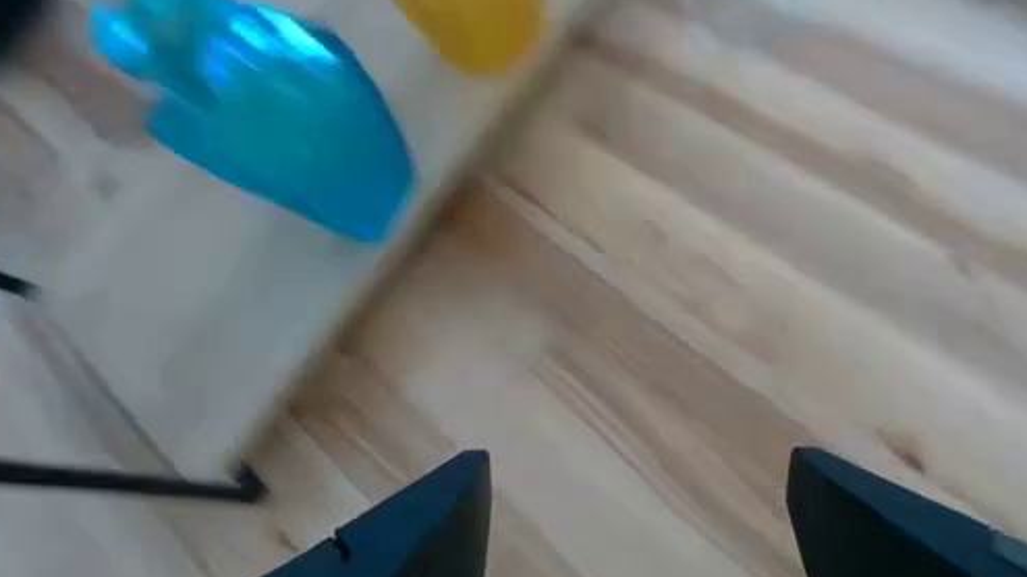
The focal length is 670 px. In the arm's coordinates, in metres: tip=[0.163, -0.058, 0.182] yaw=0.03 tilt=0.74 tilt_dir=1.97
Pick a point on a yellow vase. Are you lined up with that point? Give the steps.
Yellow vase: pixel (478, 21)
Going straight down, the gripper lands at: (759, 544)
Offset right in the picture ≈ -0.101 m
Offset up in the picture ≈ 0.231 m
Picture right, in the arm's axes = (cos(yaw), sin(yaw)) = (cos(0.03), sin(0.03)) = (1.000, 0.030)
Picture up, in the arm's axes = (-sin(yaw), cos(yaw)) = (-0.030, 1.000)
Move = offset right · picture right + offset up · picture up = -0.101 · (1.000, 0.030) + 0.231 · (-0.030, 1.000) = (-0.108, 0.228) m
Target = tip + move = (0.163, -0.058) + (-0.108, 0.228) = (0.055, 0.170) m
Distance to move = √((-0.108)² + 0.228²) = 0.252 m
Lined up (within 0.02 m)? 0.252 ≥ 0.02, so no
